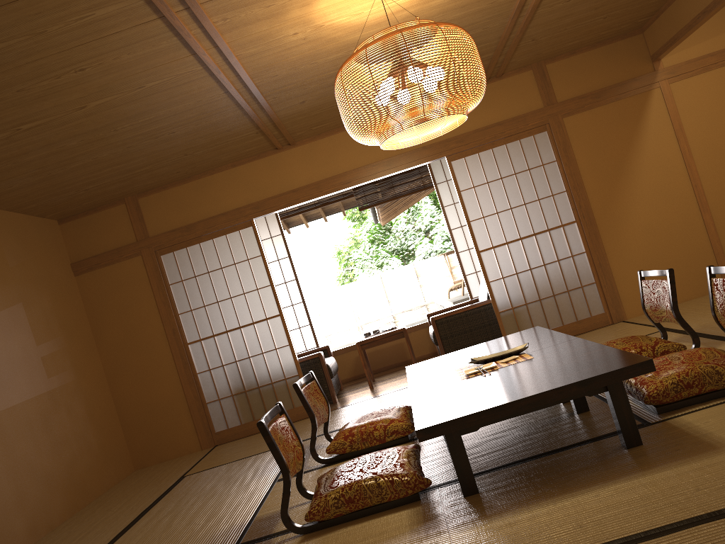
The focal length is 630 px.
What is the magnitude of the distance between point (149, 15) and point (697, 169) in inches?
193

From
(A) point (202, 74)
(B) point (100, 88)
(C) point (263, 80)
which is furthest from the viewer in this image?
(C) point (263, 80)

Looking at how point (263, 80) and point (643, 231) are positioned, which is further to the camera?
point (643, 231)

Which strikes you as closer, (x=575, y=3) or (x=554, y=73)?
(x=575, y=3)

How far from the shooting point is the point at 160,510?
4.12 meters

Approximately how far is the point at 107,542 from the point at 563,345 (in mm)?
2902

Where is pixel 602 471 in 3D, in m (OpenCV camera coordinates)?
(0.95, 0.74, 2.48)

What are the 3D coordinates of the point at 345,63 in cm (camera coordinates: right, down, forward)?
(-8, -112, 318)

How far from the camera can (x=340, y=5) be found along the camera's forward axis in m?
3.44

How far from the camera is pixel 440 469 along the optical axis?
3.13 metres

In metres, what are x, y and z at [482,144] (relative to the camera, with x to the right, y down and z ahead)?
(1.11, -1.30, 5.82)

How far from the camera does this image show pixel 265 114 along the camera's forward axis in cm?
485

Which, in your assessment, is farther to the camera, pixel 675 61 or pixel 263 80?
pixel 675 61

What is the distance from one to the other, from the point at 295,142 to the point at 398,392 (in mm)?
2504

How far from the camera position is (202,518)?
3599 mm

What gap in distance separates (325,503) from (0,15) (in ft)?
8.12

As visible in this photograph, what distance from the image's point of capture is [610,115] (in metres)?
5.75

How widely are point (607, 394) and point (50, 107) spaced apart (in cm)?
330

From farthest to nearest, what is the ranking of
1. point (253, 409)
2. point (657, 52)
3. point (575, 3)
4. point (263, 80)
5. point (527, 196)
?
point (527, 196)
point (253, 409)
point (657, 52)
point (575, 3)
point (263, 80)

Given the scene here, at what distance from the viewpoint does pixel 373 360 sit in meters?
7.54

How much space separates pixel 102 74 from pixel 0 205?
2.29 m

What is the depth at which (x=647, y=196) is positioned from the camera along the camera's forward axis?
573cm

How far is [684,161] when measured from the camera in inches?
225
